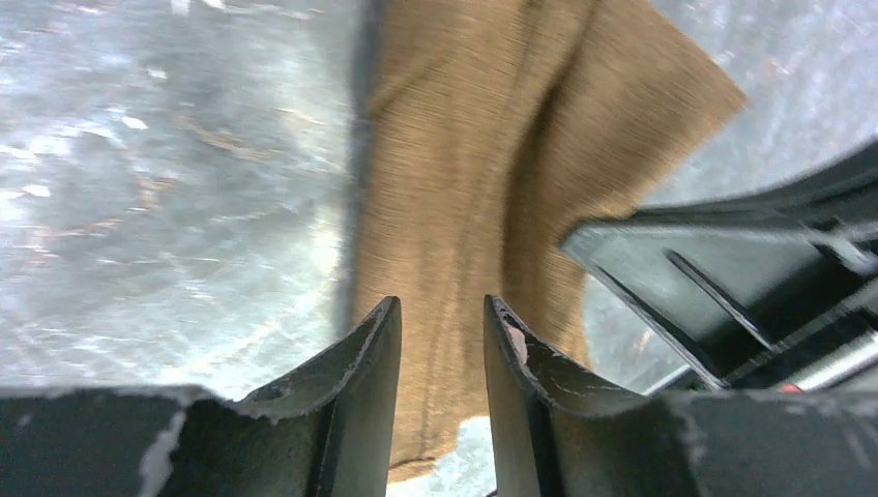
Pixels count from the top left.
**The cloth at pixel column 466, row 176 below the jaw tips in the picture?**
No.

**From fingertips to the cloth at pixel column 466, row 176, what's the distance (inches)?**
About 2.5 in.

